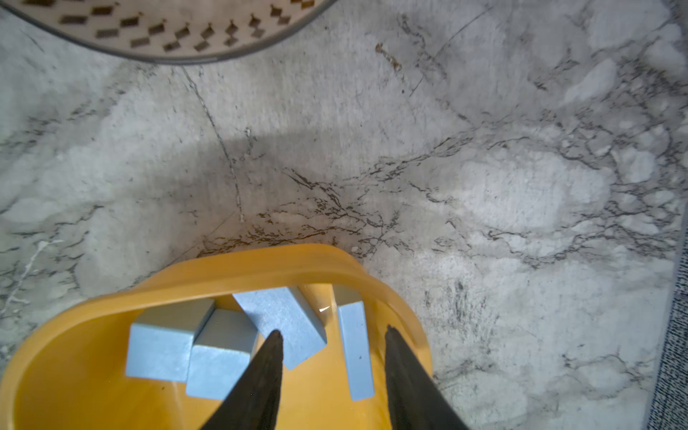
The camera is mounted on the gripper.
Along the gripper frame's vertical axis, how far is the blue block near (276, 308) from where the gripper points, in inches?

down 0.9 inches

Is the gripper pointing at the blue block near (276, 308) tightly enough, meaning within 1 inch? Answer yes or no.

no

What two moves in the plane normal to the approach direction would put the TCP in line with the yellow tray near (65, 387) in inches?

left 4.6 inches / down 0.9 inches

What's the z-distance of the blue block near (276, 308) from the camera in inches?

about 5.5 inches

